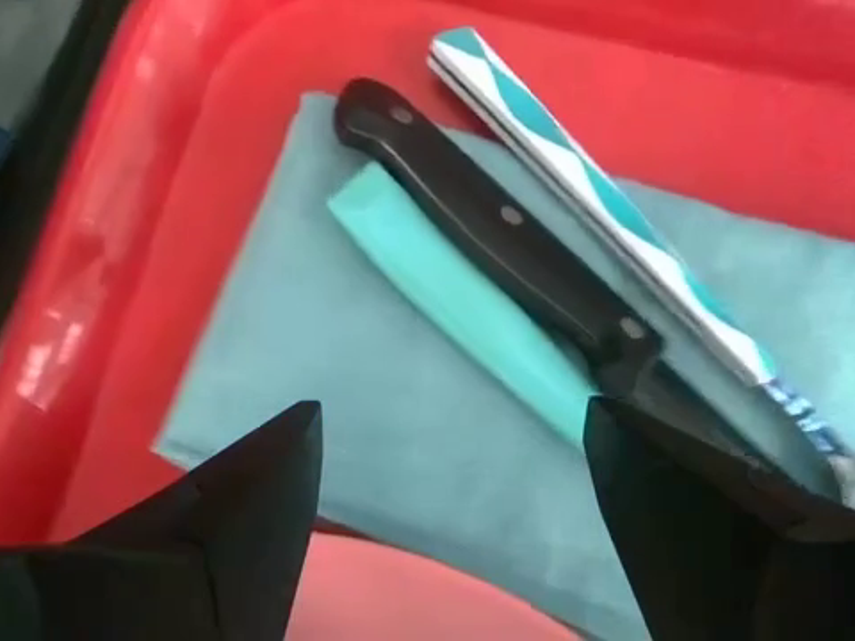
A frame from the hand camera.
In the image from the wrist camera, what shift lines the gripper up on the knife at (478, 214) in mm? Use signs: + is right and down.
[+10, -29]
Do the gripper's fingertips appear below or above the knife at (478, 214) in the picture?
below
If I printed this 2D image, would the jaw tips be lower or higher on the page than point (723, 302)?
lower
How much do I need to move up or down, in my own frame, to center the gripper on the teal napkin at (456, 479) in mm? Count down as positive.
+34
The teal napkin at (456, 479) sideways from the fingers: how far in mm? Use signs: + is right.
+4
